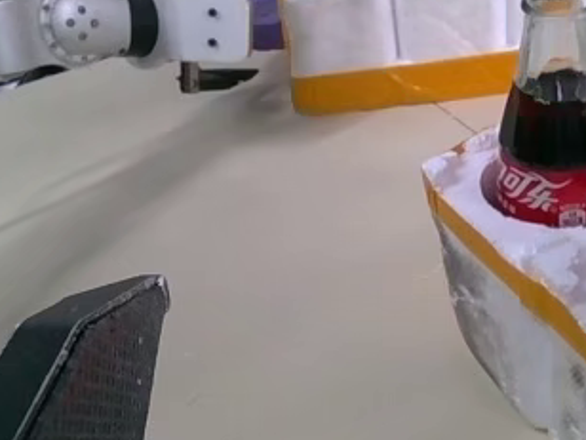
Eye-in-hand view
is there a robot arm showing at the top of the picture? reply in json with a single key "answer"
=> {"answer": "yes"}
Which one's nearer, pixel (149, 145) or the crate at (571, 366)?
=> the crate at (571, 366)
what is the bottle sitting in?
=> a white foam block with yellow tape
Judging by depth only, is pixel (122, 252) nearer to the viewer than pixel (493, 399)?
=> no
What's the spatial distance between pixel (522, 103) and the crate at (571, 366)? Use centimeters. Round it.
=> approximately 10cm
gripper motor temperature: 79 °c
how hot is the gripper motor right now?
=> the gripper motor is at 79 °c.
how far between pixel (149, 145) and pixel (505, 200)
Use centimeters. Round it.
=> approximately 36cm
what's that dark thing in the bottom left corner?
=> it's a black gripper finger with a textured pad.
